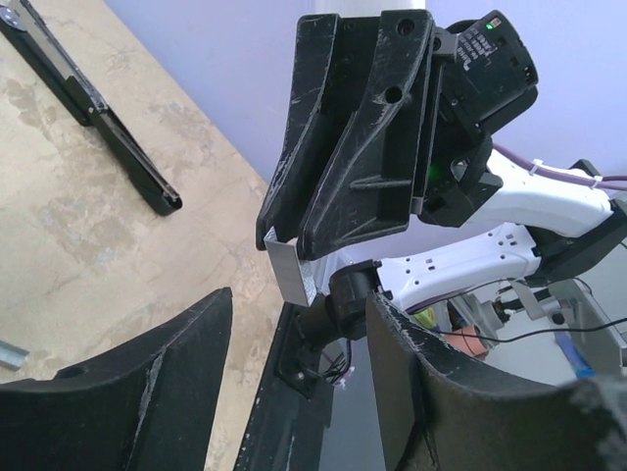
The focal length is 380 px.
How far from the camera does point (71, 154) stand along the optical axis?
404 mm

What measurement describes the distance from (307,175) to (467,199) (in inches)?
7.72

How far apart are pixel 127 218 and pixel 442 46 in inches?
14.58

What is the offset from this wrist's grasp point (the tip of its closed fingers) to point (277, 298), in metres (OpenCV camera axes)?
(-0.055, 0.066, 0.425)

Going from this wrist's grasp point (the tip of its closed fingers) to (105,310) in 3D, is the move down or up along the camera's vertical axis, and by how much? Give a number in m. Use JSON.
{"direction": "down", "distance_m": 0.042}

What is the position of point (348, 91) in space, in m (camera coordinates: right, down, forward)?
(0.014, -0.070, 0.182)

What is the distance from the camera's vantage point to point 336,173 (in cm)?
14.7

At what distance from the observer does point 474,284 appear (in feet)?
1.596

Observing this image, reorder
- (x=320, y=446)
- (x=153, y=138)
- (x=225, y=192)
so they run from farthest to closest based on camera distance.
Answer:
(x=225, y=192), (x=153, y=138), (x=320, y=446)

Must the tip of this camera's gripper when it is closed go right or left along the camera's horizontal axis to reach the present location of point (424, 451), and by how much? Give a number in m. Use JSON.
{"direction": "right", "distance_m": 0.028}

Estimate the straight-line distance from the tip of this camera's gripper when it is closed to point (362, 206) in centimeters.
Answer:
5.2

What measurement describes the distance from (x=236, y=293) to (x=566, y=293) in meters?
0.694

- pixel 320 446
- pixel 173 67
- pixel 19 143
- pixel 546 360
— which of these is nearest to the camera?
pixel 19 143

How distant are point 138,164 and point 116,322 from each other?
187 mm

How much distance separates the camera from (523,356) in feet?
8.156

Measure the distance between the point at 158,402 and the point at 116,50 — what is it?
2.063 ft

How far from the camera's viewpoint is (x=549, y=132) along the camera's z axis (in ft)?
2.095

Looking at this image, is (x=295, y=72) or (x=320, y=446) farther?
(x=320, y=446)

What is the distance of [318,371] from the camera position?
0.546m

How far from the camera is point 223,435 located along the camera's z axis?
38.4 centimetres

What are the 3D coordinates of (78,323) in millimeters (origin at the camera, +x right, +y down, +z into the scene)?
(-207, 73, 325)

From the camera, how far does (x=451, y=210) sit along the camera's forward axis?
0.319 meters

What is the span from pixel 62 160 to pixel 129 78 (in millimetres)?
217

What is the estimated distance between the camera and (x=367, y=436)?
564 mm

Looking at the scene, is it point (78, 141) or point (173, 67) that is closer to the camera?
point (78, 141)

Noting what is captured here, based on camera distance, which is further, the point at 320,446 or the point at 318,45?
the point at 320,446

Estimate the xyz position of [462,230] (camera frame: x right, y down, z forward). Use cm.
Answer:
(28.7, -1.7, 76.5)
